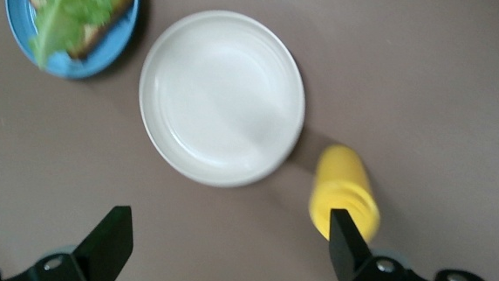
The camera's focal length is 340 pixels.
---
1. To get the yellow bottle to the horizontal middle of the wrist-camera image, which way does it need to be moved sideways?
left
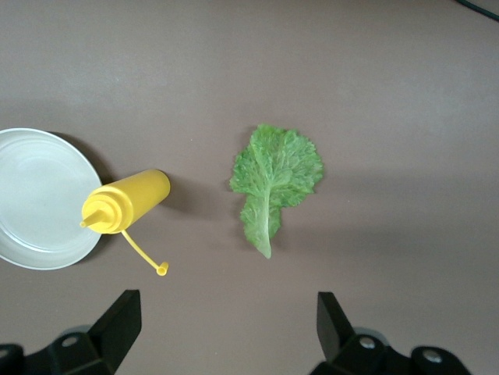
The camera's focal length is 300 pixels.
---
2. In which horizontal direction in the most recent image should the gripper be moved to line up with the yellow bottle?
left
